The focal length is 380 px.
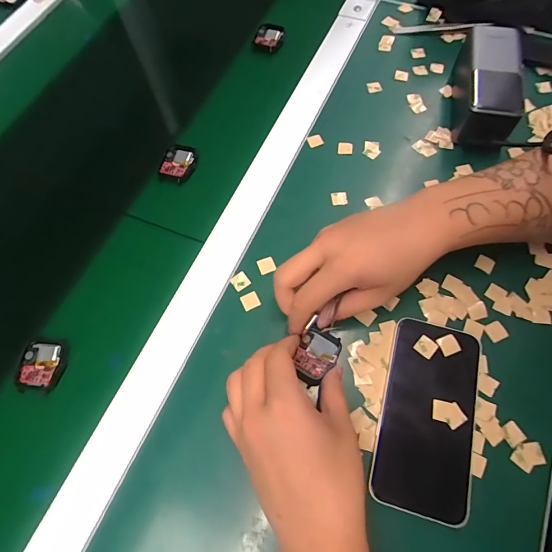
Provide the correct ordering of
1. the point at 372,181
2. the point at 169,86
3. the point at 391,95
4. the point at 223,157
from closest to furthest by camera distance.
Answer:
the point at 372,181 → the point at 391,95 → the point at 169,86 → the point at 223,157

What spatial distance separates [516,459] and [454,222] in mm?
189

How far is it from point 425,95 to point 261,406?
41.2cm

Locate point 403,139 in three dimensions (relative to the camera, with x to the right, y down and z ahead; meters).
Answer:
(0.143, -0.153, 0.428)

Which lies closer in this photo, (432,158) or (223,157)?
(432,158)

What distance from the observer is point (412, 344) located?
0.322 meters

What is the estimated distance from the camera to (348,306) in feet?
1.033

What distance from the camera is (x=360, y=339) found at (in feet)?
1.092

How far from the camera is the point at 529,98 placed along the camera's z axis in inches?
17.44

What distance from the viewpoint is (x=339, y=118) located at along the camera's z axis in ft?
1.423

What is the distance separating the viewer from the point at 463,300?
1.128 feet

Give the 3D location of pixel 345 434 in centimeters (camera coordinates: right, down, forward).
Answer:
(4.8, 10.9, 26.1)

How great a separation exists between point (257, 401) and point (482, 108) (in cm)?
35.3

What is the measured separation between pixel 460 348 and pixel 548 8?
0.454m

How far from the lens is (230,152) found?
1.019m

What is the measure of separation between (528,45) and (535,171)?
0.884 feet

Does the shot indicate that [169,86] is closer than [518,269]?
No

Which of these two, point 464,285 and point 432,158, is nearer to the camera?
point 464,285

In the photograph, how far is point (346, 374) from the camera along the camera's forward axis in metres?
0.323

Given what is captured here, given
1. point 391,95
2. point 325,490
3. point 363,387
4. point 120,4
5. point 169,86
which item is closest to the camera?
point 325,490

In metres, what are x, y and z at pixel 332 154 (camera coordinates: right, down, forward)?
(0.063, -0.135, 0.422)

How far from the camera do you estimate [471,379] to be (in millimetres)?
311

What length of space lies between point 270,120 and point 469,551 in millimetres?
922
